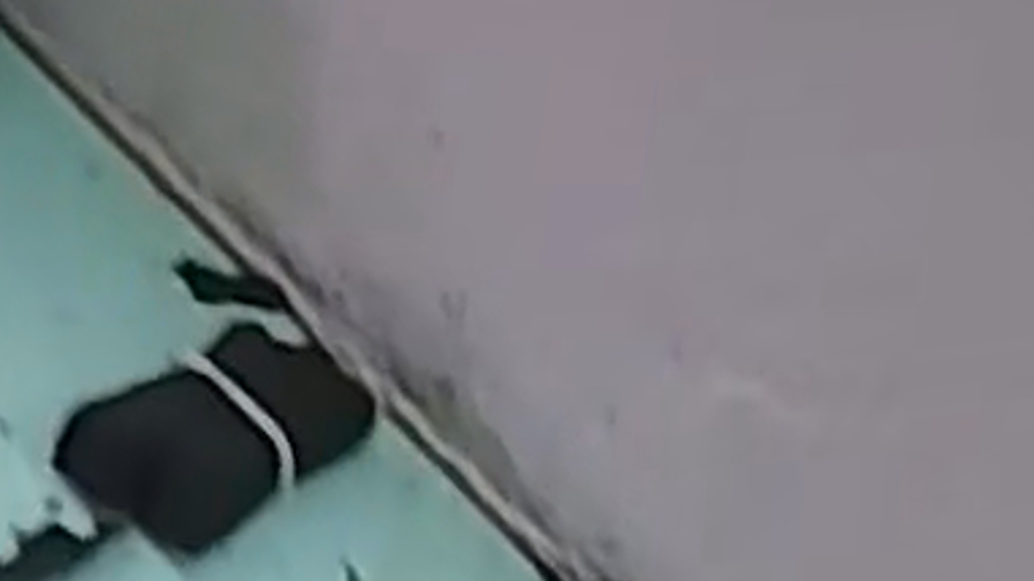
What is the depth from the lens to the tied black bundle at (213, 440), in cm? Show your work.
Opposite edges: (94, 511), (325, 351)
Actual size across the line of sight ≈ 7.8 cm
Size in the image = √((325 - 94)² + (511 - 351)²) = 281 px
Focal length ≈ 1940 px
Depth = focal length × actual size / size in the image = 1940 × 7.8 / 281 = 53.9 cm
